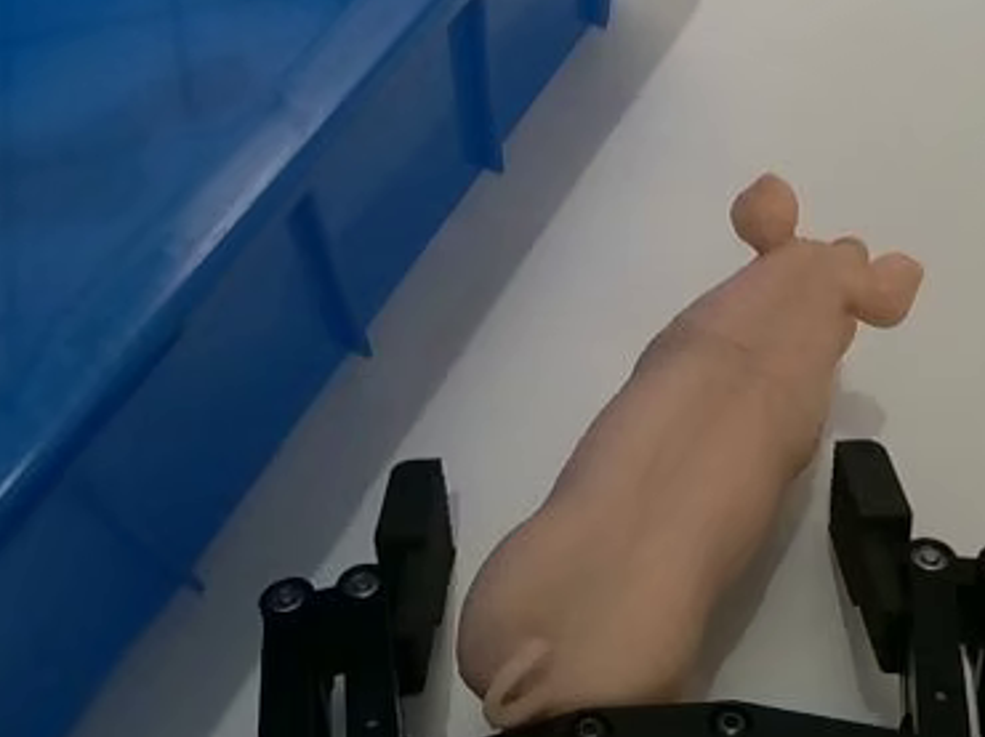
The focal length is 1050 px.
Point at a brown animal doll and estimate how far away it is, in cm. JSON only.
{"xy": [592, 602], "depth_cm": 12.2}
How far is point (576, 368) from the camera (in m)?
0.19
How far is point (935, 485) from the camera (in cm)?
17.8
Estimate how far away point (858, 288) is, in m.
0.15
